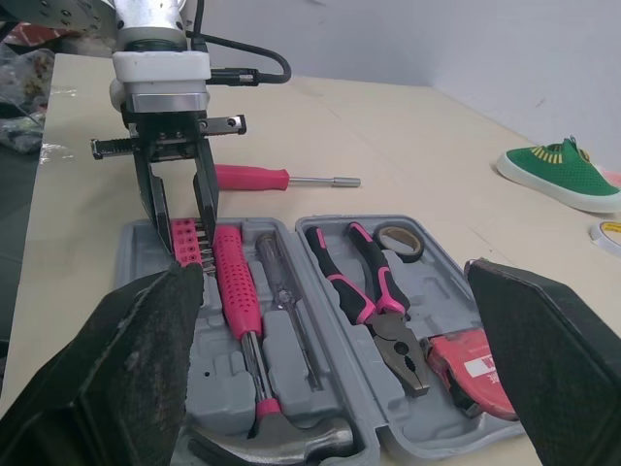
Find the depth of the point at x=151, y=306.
0.069 meters.
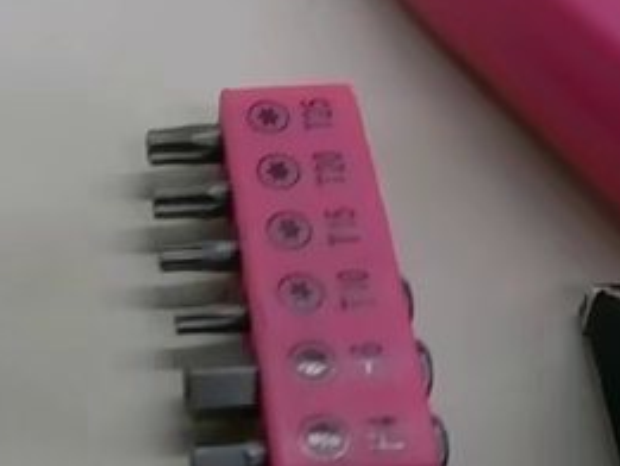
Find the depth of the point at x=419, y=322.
0.102 meters.
